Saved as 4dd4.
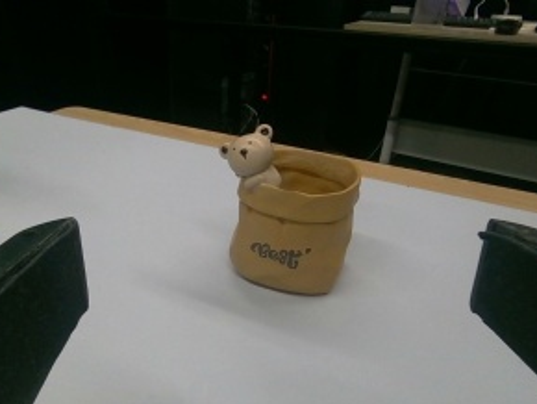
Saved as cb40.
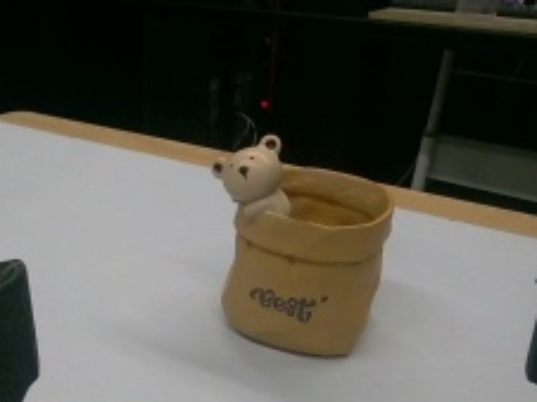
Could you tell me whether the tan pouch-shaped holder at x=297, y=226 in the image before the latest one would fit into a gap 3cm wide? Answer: no
